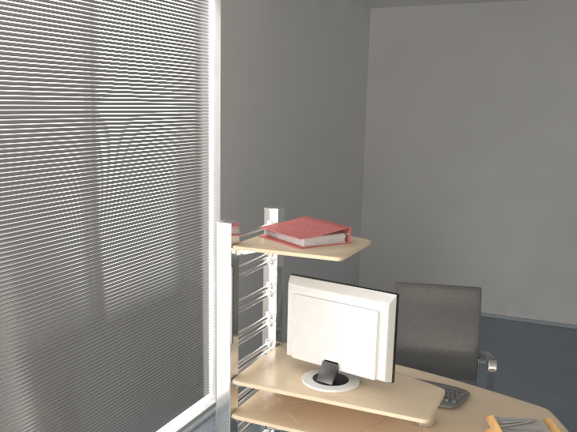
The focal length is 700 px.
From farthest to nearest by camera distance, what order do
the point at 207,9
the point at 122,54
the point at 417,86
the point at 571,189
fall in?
the point at 417,86 → the point at 571,189 → the point at 207,9 → the point at 122,54

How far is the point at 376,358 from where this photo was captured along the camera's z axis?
2834 mm

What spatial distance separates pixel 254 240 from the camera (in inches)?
117

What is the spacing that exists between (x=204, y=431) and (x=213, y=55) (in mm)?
2375

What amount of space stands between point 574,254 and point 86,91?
501 cm

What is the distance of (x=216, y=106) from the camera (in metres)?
4.45

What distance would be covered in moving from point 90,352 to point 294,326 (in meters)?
1.17

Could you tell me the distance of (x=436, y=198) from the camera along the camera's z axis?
280 inches

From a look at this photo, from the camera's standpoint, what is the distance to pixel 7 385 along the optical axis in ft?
9.85

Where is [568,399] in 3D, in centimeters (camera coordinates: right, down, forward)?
(200, 131, 507)

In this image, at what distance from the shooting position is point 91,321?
11.5ft

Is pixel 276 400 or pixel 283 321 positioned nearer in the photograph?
pixel 276 400

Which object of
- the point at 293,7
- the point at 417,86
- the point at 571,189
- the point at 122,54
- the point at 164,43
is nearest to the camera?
the point at 122,54

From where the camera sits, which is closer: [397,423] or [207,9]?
[397,423]

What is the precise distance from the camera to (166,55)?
3973mm

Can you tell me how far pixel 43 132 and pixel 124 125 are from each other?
61 cm

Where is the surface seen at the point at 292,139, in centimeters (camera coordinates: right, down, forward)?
(3, -60, 555)

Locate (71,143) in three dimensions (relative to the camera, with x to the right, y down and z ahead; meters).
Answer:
(-1.03, -0.34, 3.28)

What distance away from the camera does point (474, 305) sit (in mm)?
3965

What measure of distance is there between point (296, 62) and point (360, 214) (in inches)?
92.3

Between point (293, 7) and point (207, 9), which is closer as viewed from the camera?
point (207, 9)

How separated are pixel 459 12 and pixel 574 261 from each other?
2.57 m

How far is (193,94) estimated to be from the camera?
426 cm
